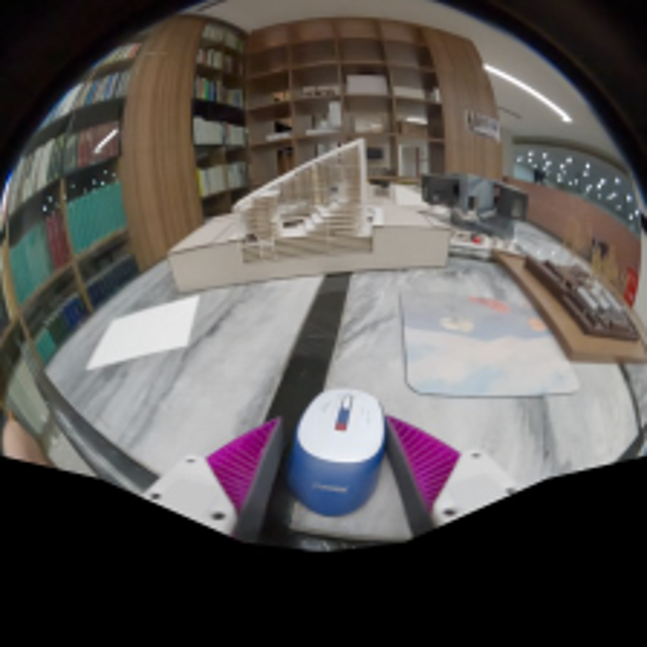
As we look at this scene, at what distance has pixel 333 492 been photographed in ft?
0.394

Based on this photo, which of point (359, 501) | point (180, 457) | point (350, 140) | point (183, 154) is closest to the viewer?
point (359, 501)

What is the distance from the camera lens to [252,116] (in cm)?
215.1

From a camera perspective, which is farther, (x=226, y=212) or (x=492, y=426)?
(x=226, y=212)

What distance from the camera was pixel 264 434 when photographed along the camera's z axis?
13.4cm

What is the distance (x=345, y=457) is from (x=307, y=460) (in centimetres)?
2.1

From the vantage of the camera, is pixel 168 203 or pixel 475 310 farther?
pixel 168 203

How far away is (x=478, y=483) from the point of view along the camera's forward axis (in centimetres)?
6.8

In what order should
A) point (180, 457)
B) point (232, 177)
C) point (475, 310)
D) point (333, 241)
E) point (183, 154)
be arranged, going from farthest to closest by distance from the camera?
point (232, 177)
point (183, 154)
point (333, 241)
point (475, 310)
point (180, 457)

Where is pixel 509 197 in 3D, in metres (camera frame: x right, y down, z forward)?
(0.506, -0.341, 0.477)

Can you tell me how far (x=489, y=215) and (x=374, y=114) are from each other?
117.90 inches

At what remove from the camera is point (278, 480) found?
0.160 metres

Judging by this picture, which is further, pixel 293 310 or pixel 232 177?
pixel 232 177

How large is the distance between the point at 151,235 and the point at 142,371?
1.495 m

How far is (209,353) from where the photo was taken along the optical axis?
286 mm

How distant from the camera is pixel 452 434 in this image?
0.595 ft

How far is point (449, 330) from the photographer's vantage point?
0.302 m

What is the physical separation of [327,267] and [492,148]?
9.608 feet

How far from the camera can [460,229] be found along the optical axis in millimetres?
637

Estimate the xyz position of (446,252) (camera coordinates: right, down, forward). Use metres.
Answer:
(0.247, -0.142, 0.455)

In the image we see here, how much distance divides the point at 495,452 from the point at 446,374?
0.339ft

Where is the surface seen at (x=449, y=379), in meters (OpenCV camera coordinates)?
(0.129, 0.059, 0.234)

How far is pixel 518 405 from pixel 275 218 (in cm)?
43.4
